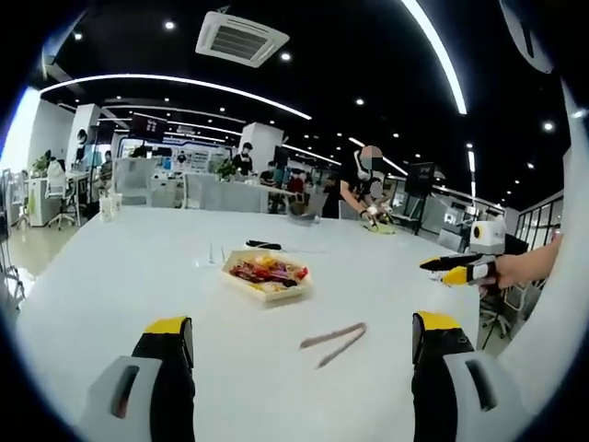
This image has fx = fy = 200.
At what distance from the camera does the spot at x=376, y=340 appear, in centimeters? 29.8 cm.
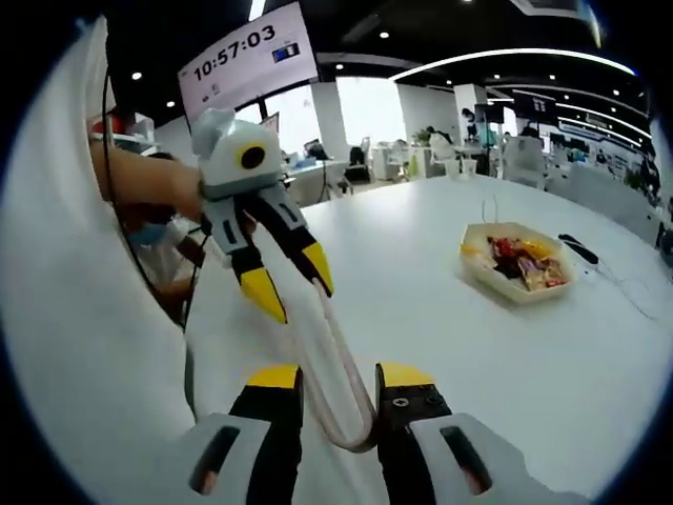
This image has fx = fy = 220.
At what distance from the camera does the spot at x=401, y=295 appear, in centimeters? 27.6 cm.
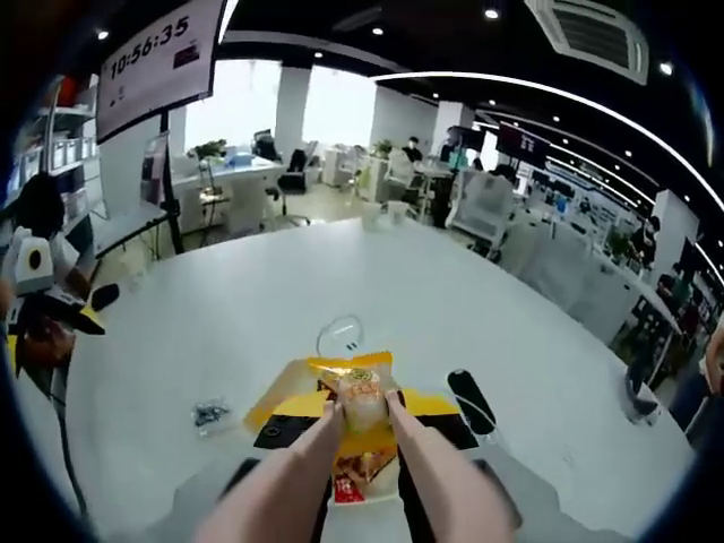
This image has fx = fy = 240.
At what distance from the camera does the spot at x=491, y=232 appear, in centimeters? 171.2 cm.
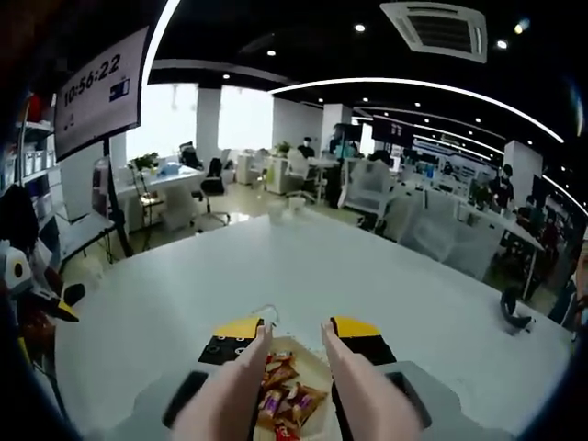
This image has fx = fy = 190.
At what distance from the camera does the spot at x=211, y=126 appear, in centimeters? 399.3 cm.
